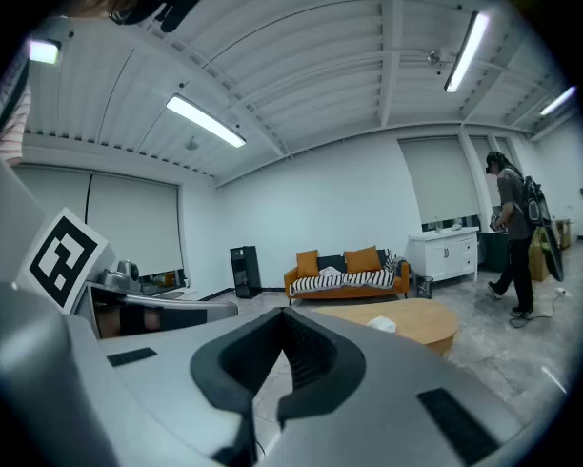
Operator: Can you tell if the spot at (178,235) is more than 1.9 m away from the camera? True or false?
Robot: true
Operator: What's the camera's distance to the spot at (235,174) in meters? Leave out the unit.
Robot: 3.14
Operator: closer one? the spot at (362,186) / the spot at (228,234)
Robot: spot at (362,186)
Operator: I'd like the distance from the camera to the spot at (165,274). Answer in meters. Leave out the unit.
Robot: 2.11
Operator: Can you tell if the spot at (163,153) is closer to the camera than the spot at (181,210)? True or false?
Robot: true
Operator: Estimate, in the real 3D scene, the distance from the spot at (165,274) to the spot at (228,234). Answer in meters. Leave out the unit.
Robot: 1.63
